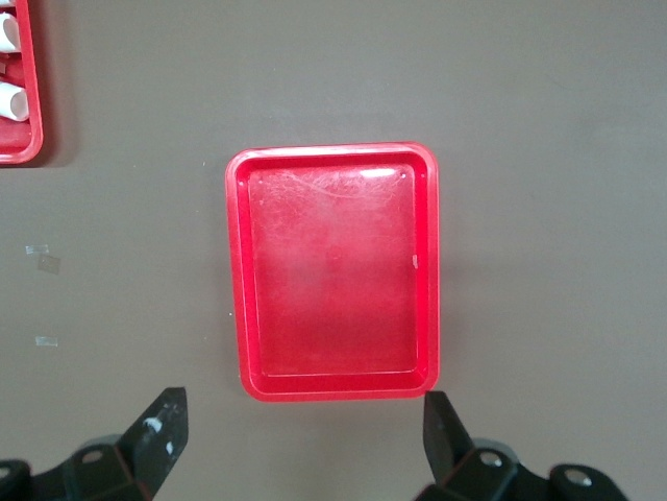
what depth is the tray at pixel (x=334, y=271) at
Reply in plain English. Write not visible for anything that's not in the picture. Somewhere near 54.5 cm.
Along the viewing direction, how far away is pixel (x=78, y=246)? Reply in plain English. Roughly 54.8 cm.
